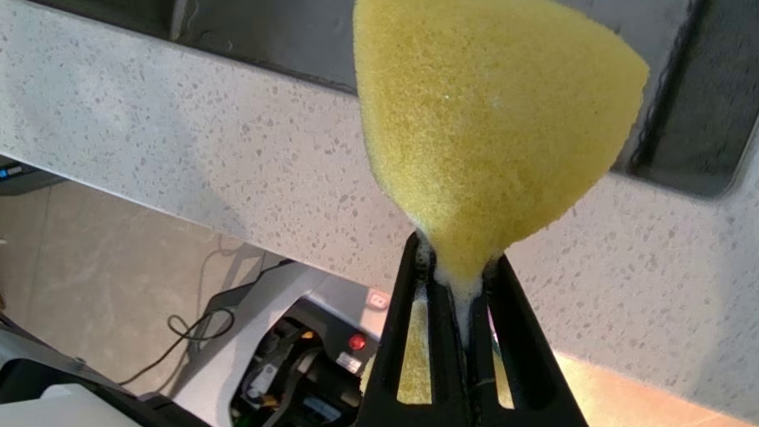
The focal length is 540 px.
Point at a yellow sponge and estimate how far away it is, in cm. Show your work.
Position in the image: (501, 83)
Edges: (376, 178), (568, 8)
Apparent size = √((568 − 376)² + (178 − 8)²) = 256 px
Real size ≈ 5.4 cm
Depth = focal length × real size / apparent size = 540 × 5.4 / 256 = 11.4 cm
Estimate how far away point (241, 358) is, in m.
1.05
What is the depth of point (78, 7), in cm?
45.2
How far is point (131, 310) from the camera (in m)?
1.37
